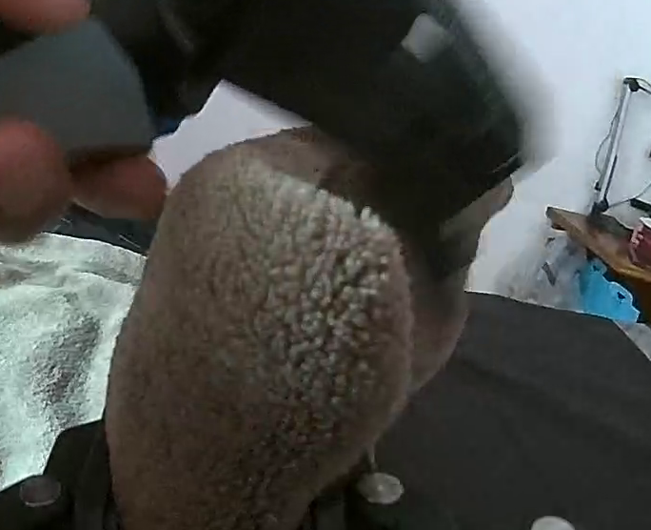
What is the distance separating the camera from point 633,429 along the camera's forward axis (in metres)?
0.372

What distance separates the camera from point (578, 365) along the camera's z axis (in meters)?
0.453

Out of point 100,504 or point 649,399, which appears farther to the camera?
point 649,399

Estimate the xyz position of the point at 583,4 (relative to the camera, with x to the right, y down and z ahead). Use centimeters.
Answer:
(74.1, -68.2, 139.0)

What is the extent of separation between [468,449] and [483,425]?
0.029 metres

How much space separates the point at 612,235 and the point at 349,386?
5.264ft

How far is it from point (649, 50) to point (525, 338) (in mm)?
1393

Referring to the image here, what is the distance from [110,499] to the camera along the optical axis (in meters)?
0.079

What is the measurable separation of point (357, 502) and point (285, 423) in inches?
0.82

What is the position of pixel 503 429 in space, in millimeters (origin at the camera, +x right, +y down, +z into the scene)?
(117, 105, 357)

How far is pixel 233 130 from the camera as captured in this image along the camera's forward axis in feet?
5.012

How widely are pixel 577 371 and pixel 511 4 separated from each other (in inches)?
49.42

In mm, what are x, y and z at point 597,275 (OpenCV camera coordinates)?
(728, 38, 1445)

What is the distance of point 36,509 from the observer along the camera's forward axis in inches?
2.81

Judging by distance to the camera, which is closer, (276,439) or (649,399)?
(276,439)

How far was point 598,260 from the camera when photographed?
4.790ft

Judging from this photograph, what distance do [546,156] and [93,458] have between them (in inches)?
64.65

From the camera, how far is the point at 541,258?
162.8 centimetres

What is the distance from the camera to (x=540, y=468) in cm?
32.5

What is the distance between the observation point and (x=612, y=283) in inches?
54.22
